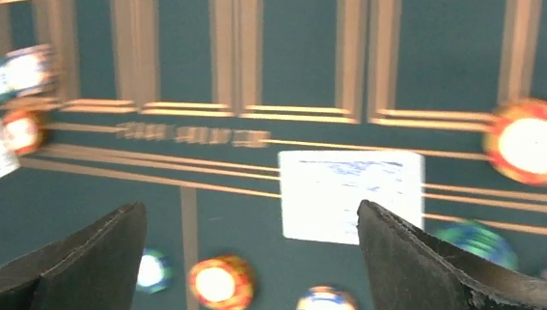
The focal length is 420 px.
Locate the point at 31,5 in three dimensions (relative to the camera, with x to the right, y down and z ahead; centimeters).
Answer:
(-22.0, -13.6, 36.8)

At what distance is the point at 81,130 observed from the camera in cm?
37.0

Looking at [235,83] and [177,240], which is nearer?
[235,83]

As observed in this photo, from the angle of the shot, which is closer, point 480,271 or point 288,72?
point 480,271

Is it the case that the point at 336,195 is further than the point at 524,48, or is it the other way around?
the point at 336,195

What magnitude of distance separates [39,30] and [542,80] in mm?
390

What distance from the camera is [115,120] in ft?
1.155

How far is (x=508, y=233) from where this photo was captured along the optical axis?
24.7 cm

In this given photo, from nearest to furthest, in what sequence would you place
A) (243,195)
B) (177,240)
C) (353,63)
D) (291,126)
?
1. (353,63)
2. (291,126)
3. (243,195)
4. (177,240)

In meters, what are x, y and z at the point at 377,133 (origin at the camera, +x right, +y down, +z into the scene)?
(0.065, -0.013, 0.267)

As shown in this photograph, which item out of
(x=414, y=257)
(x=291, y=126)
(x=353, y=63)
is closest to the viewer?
(x=414, y=257)

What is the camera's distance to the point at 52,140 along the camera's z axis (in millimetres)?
387

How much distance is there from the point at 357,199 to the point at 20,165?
1.116ft

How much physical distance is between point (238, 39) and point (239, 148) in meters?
0.078

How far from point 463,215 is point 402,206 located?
0.035 meters

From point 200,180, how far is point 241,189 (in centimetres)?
3.7

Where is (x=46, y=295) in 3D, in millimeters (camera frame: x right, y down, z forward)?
(-43, 27, 76)

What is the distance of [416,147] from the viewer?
0.851 ft

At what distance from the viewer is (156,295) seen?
1.207ft

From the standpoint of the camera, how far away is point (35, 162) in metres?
0.403

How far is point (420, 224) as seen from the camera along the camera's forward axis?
0.875 feet

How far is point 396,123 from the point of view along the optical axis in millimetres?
261

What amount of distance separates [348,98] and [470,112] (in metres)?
0.071
